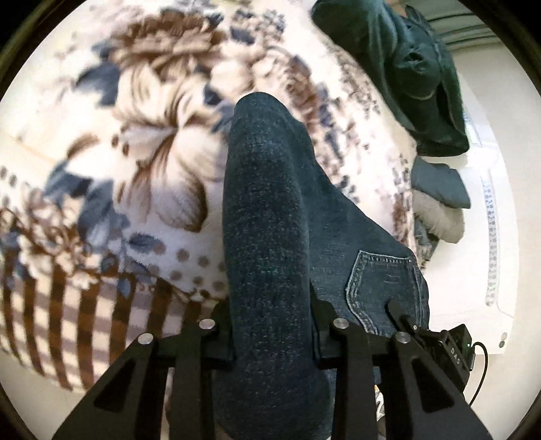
1. What distance separates the floral fleece blanket located at column 142, row 152 from the camera?
Around 13.6 cm.
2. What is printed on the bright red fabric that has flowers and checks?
The fabric with flowers and checks isn't bright red; it is mostly cream, brown and blue-grey.
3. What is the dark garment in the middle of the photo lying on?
It is lying on a fabric with a floral and checked pattern.
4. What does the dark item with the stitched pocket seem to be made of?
It seems to be made of denim or a similar woven cloth.
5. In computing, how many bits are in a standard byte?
A standard byte has eight bits.
